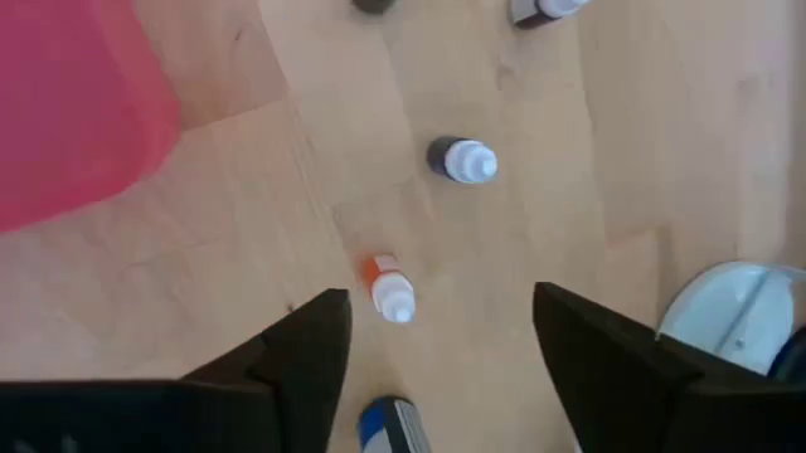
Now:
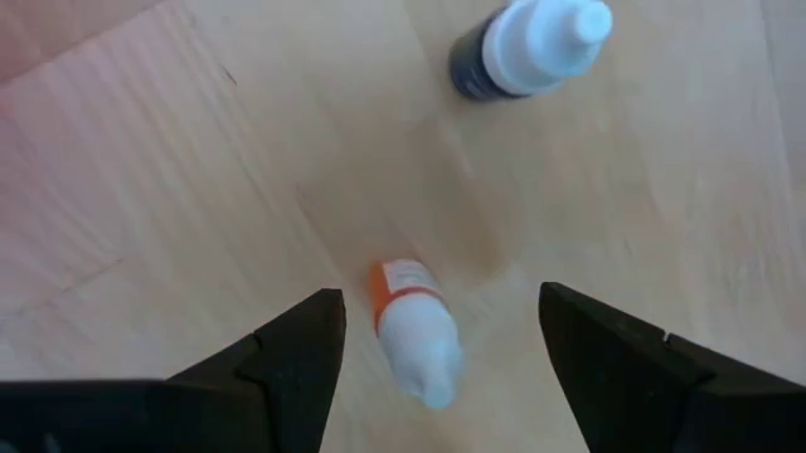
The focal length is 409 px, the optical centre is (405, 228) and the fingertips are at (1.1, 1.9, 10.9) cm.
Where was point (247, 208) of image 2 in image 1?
[303, 215]
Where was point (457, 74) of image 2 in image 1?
[430, 161]
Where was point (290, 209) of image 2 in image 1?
[327, 219]
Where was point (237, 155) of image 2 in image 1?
[304, 185]
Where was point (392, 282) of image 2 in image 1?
[380, 265]
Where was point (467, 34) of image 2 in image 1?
[439, 141]
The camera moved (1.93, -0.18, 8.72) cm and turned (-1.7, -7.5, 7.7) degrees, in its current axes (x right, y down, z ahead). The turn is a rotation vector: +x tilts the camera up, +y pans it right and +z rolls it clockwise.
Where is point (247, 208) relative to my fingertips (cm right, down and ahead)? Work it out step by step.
Match in image 1: (303, 215)
Lens distortion: small
With the camera's turn undone = (303, 215) rotated by (1.7, 7.5, -7.7) degrees = (357, 213)
Parallax in x = 357 - 247 = 110 px
Pixels from centre = 357 - 405 = -48 px
Depth = (focal length × move right - pixels from centre × move ahead) / parallax = (409 × 1.93 - (-48) × 8.72) / 110 = (789.37 - (-418.56)) / 110 = 1207.93 / 110 = 11.0 cm
Right of the camera = (x - centre x) × depth / focal length = (247 - 405) × 11.0 / 409 = -4.2 cm
Down from the camera = (y - centre y) × depth / focal length = (208 - 228) × 11.0 / 409 = -0.5 cm
Offset = (right, down, depth) - fingertips = (-4.2, -0.5, 11.0) - (1.1, 1.9, 10.9) = (-5.3, -2.4, 0.1) cm
Would the fingertips close on that exact spot? no
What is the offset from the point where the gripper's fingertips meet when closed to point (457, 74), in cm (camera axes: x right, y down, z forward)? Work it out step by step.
Match in image 1: (430, 161)
Lens distortion: small
With the camera's turn undone = (430, 161) rotated by (1.7, 7.5, -7.7) degrees = (474, 141)
Parallax in y = 141 - 74 = 67 px
Pixels from centre = 141 - 228 = -87 px
Depth = (focal length × move down - pixels from centre × move ahead) / parallax = (409 × (-0.18) - (-87) × 8.72) / 67 = (-73.62 - (-758.64)) / 67 = 685.02 / 67 = 10.2 cm
Right of the camera = (x - centre x) × depth / focal length = (457 - 405) × 10.2 / 409 = 1.3 cm
Down from the camera = (y - centre y) × depth / focal length = (74 - 228) × 10.2 / 409 = -3.8 cm
Offset = (right, down, depth) - fingertips = (1.3, -3.8, 10.2) - (1.1, 1.9, 10.9) = (0.2, -5.7, -0.7) cm
Would the fingertips close on that exact spot? no
